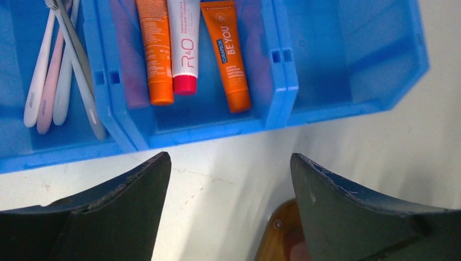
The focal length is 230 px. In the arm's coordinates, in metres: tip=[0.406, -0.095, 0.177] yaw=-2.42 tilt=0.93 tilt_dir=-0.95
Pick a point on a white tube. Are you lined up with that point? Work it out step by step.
White tube: pixel (189, 12)
Where the gripper would land if lowered straight down: (215, 151)
Offset right in the picture ≈ -0.034 m
Offset up in the picture ≈ 0.176 m
Picture right, in the arm's axes = (cos(yaw), sin(yaw)) = (cos(-2.42), sin(-2.42)) = (-0.751, -0.661)
Picture up, in the arm's axes = (-sin(yaw), cos(yaw)) = (0.661, -0.751)
Move = offset right * picture right + offset up * picture up = -0.034 * (-0.751, -0.661) + 0.176 * (0.661, -0.751) = (0.142, -0.110) m
New position = tip + move = (0.406, -0.095) + (0.142, -0.110) = (0.548, -0.205) m
Length of the move = sqrt(0.142^2 + (-0.110)^2) = 0.180 m
Lined up (within 0.02 m)? 0.180 >= 0.02, so no
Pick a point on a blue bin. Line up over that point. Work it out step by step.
Blue bin: pixel (335, 56)
Where the gripper would land if lowered straight down: (215, 151)
Offset right in the picture ≈ 0.173 m
Offset up in the picture ≈ 0.135 m
Picture right, in the arm's axes = (cos(yaw), sin(yaw)) = (cos(-2.42), sin(-2.42)) = (-0.751, -0.661)
Picture up, in the arm's axes = (-sin(yaw), cos(yaw)) = (0.661, -0.751)
Move = offset right * picture right + offset up * picture up = 0.173 * (-0.751, -0.661) + 0.135 * (0.661, -0.751) = (-0.041, -0.216) m
New position = tip + move = (0.406, -0.095) + (-0.041, -0.216) = (0.365, -0.311) m
Length of the move = sqrt((-0.041)^2 + (-0.216)^2) = 0.220 m
Lined up before moving (within 0.02 m)? 0.220 >= 0.02, so no
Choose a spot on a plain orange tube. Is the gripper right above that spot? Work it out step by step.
Plain orange tube: pixel (157, 12)
Where the gripper would land if lowered straight down: (215, 151)
Offset right in the picture ≈ -0.074 m
Offset up in the picture ≈ 0.178 m
Picture right, in the arm's axes = (cos(yaw), sin(yaw)) = (cos(-2.42), sin(-2.42)) = (-0.751, -0.661)
Picture up, in the arm's axes = (-sin(yaw), cos(yaw)) = (0.661, -0.751)
Move = offset right * picture right + offset up * picture up = -0.074 * (-0.751, -0.661) + 0.178 * (0.661, -0.751) = (0.173, -0.085) m
New position = tip + move = (0.406, -0.095) + (0.173, -0.085) = (0.579, -0.180) m
Length of the move = sqrt(0.173^2 + (-0.085)^2) = 0.193 m
Lined up (within 0.02 m)? 0.193 >= 0.02, so no
